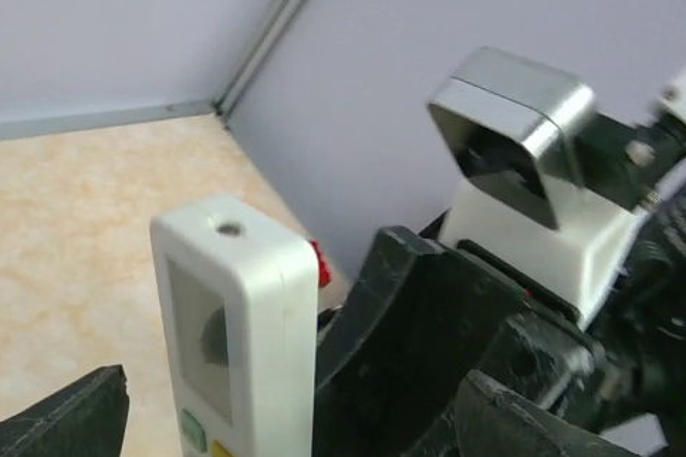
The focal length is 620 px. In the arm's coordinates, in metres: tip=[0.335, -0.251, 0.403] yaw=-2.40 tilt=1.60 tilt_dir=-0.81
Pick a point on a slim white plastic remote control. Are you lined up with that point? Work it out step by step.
Slim white plastic remote control: at (235, 376)
Going straight down, the gripper lands at: (285, 386)
Gap right in the image ≈ -0.019 m
Gap up in the image ≈ -0.010 m
Image right, in the arm's axes = (cos(yaw), sin(yaw)) = (cos(-2.40), sin(-2.40)) = (-0.737, -0.675)
Image up, in the arm's axes = (-sin(yaw), cos(yaw)) = (0.675, -0.737)
Move = gap right × image right + gap up × image up = -0.019 × (-0.737, -0.675) + (-0.010) × (0.675, -0.737) = (0.007, 0.020) m
Target = tip + move = (0.335, -0.251) + (0.007, 0.020) = (0.342, -0.231) m
Distance to move = √(0.007² + 0.020²) = 0.021 m
Lined up (within 0.02 m)? 0.021 ≥ 0.02, so no
